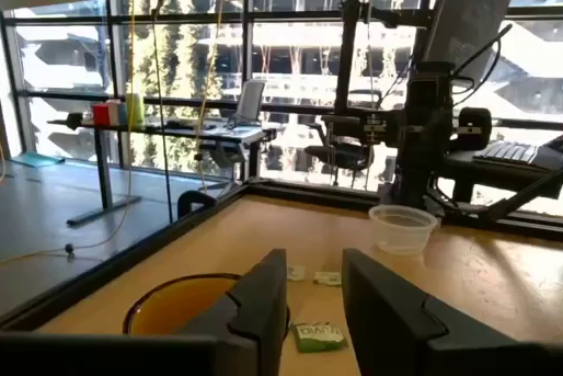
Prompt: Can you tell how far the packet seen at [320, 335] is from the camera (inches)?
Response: 14.4 in, roughly.

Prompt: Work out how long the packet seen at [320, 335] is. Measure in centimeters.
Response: It's about 5.0 cm long.

